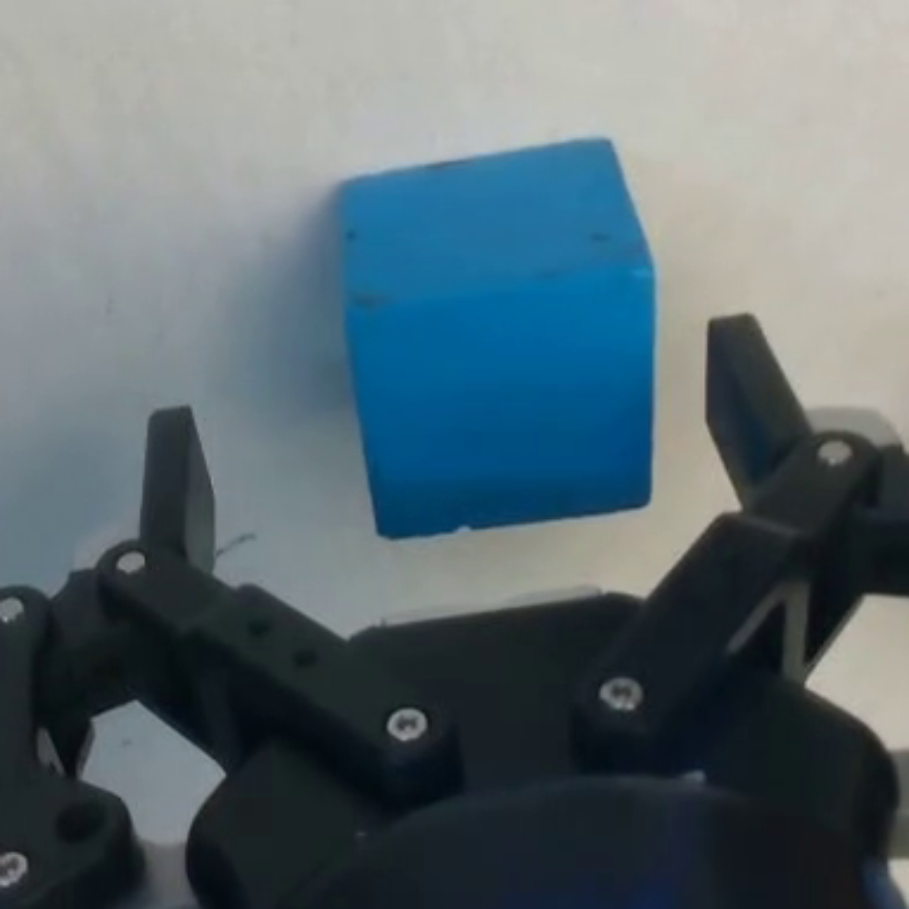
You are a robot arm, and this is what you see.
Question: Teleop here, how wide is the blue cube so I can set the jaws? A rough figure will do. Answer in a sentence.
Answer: For the blue cube, the width is 0.05 metres.

